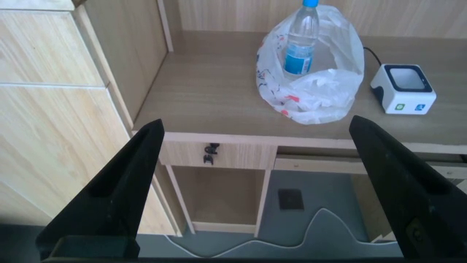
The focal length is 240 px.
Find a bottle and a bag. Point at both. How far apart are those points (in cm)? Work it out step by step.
Bottle: pixel (303, 32), depth ~ 48.5 cm
Bag: pixel (314, 98), depth ~ 46.9 cm
Offset across the image ~ 13.7 cm
Depth offset = 48.5 - 46.9 = 1.6 cm
Straight-line distance = sqrt(offset across the image**2 + depth offset**2) = sqrt(13.7**2 + 1.6**2) = 13.8 cm
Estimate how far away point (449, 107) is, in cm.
58.7
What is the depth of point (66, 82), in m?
0.429
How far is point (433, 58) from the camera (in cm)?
72.1
